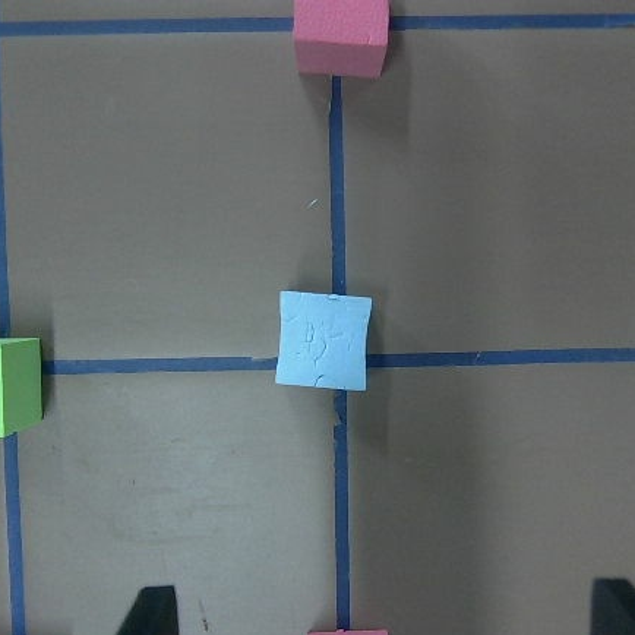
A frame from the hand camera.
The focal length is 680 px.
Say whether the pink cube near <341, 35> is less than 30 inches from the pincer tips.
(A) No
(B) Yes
(B) Yes
